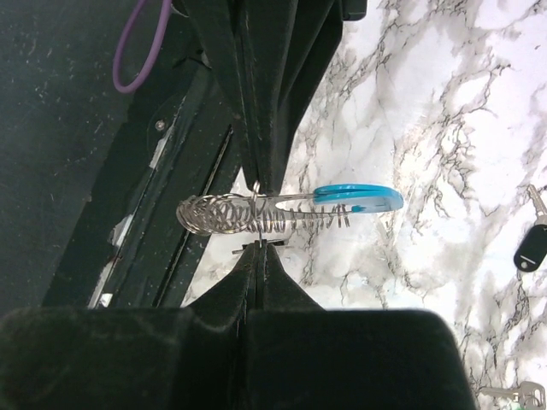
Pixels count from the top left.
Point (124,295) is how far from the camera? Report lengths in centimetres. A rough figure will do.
37

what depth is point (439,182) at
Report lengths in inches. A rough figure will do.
13

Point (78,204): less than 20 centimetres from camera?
No.

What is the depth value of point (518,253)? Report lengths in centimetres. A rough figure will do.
32

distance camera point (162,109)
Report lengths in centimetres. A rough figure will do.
39

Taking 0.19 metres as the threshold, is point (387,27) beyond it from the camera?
Yes.

